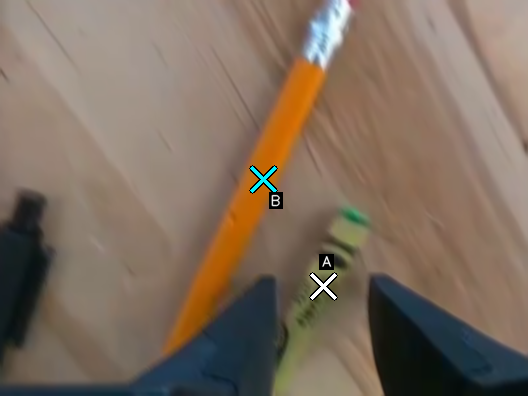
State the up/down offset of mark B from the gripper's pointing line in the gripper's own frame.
up by 2.9 cm
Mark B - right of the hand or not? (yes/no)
no
